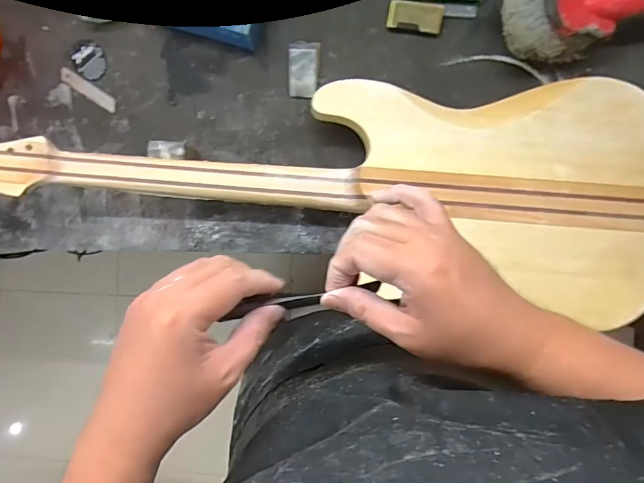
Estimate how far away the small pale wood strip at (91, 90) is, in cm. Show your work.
Edges: (60, 72), (116, 108)
Real size ≈ 10.1 cm
Apparent size = √((116 - 60)² + (108 - 72)²) = 67 px
Focal length ≈ 420 px
Distance from the camera = focal length × real size / apparent size = 420 × 10.1 / 67 = 63.3 cm
